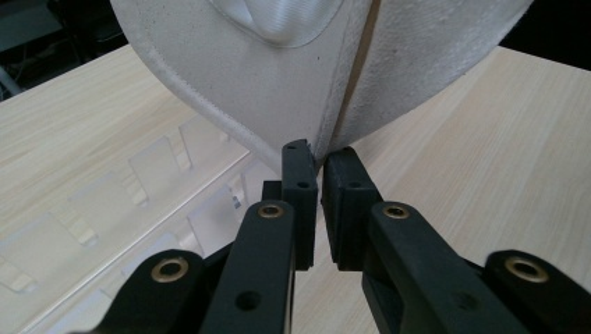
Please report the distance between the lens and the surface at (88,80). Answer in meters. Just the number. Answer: 0.367
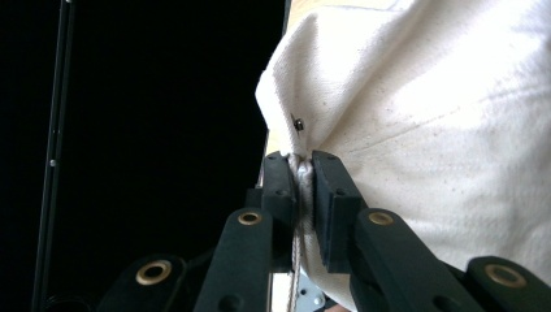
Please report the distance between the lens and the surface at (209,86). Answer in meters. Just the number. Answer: 1.130
